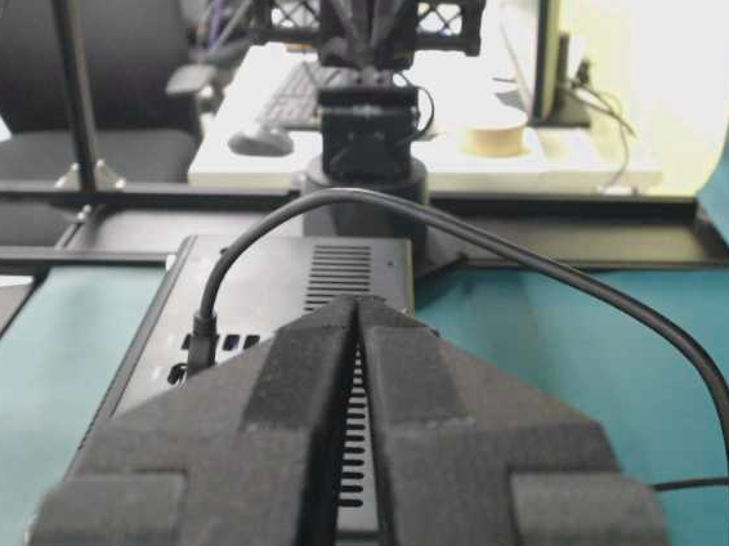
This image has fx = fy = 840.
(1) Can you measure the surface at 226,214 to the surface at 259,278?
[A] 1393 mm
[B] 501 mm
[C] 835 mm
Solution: [B] 501 mm
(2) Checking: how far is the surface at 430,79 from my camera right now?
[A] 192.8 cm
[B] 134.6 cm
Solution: [B] 134.6 cm
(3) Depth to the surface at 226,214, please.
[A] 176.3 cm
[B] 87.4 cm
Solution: [B] 87.4 cm
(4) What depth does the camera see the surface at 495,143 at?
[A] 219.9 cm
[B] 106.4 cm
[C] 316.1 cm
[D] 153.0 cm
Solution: [B] 106.4 cm
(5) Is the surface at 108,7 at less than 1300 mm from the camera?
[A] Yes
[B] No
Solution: [B] No
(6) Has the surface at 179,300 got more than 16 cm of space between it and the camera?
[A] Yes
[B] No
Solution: [A] Yes
